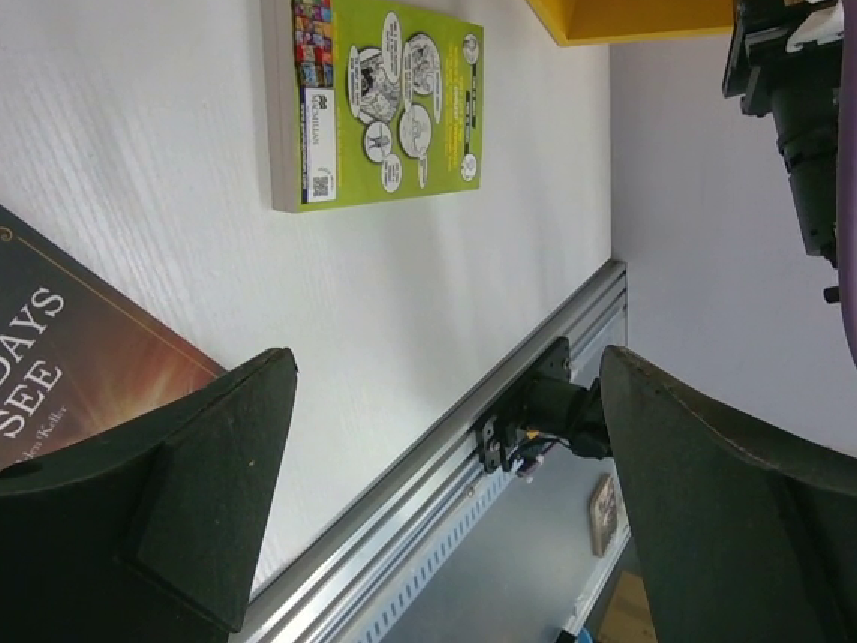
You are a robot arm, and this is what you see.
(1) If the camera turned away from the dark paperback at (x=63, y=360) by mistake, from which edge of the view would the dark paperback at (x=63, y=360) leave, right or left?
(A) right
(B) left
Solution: (B) left
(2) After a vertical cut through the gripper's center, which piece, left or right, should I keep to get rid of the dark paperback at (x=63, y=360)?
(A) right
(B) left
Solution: (A) right
